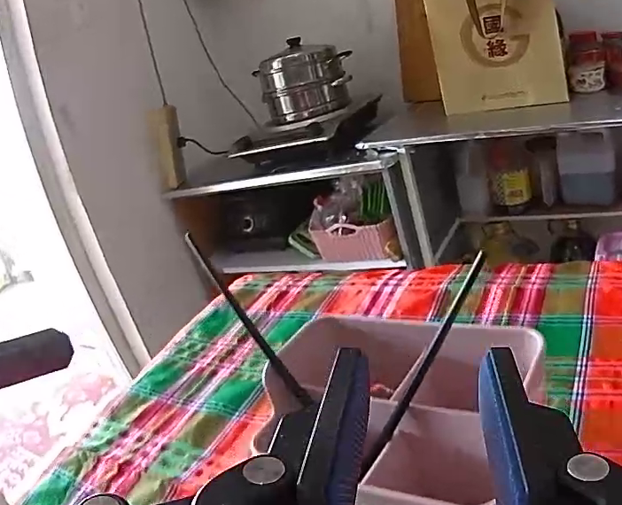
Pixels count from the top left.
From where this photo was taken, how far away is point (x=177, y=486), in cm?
42.4 cm
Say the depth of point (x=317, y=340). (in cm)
33.6 cm
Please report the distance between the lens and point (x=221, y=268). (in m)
1.644 m
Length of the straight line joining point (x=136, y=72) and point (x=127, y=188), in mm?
331 mm
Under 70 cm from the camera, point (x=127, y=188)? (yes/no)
No
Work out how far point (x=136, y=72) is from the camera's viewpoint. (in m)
1.460 m
